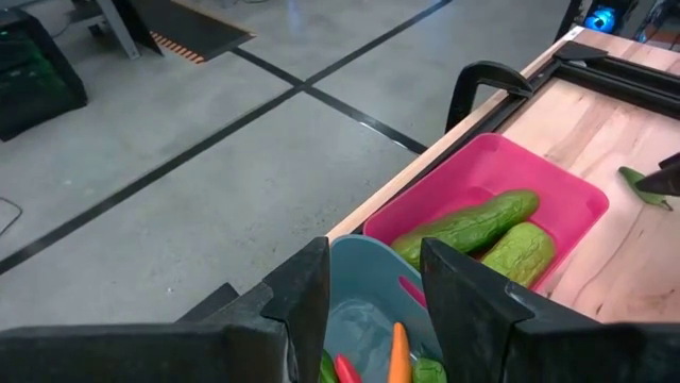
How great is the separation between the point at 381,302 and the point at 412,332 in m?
0.033

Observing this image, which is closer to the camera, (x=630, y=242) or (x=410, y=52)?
(x=630, y=242)

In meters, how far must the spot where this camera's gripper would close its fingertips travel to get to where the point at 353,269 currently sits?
0.166

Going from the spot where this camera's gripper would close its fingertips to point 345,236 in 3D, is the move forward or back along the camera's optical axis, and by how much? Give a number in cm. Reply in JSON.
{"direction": "forward", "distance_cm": 14.4}

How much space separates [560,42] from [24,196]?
2004 mm

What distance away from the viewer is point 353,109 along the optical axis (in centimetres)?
180.0

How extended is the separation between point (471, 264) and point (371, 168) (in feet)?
4.749

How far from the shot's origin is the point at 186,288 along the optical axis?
1.190 m

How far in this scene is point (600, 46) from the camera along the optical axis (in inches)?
22.47

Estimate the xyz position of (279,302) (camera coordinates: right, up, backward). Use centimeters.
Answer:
(-1.2, -2.0, -6.6)

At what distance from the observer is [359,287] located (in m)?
0.286

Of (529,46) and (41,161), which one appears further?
(529,46)

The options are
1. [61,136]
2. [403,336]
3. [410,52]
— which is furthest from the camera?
[410,52]

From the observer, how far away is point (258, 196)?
144.7 centimetres

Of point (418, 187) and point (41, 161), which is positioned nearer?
point (418, 187)

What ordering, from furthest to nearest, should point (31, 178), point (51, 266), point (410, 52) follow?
point (410, 52)
point (31, 178)
point (51, 266)

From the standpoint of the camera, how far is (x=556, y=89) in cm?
49.8

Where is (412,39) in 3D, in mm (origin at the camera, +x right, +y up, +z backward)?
(457, 1026, -2266)

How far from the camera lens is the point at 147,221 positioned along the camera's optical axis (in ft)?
4.530

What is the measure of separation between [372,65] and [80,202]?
165.5 cm

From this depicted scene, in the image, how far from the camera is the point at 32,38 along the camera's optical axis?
1674 mm

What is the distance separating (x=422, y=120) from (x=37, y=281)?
171.5cm

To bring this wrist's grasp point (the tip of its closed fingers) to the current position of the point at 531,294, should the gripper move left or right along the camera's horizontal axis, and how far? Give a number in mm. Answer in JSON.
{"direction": "right", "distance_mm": 28}

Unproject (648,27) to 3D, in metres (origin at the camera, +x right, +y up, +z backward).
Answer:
(1.353, 0.745, -1.514)

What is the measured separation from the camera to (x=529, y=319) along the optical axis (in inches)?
2.31

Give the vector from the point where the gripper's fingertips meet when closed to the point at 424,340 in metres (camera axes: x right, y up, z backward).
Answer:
(0.052, -0.092, -0.153)

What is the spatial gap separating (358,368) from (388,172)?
127.3 cm
